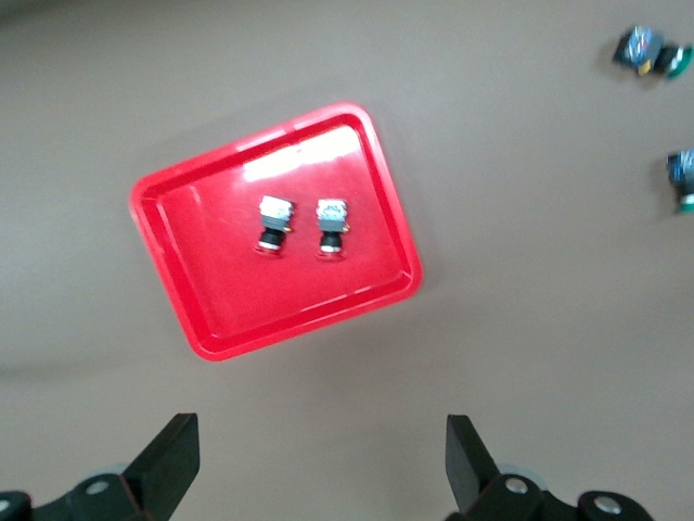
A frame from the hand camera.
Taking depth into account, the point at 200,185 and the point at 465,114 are 15 in apart.
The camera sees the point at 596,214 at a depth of 23 in.
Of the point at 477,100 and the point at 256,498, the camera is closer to the point at 477,100.
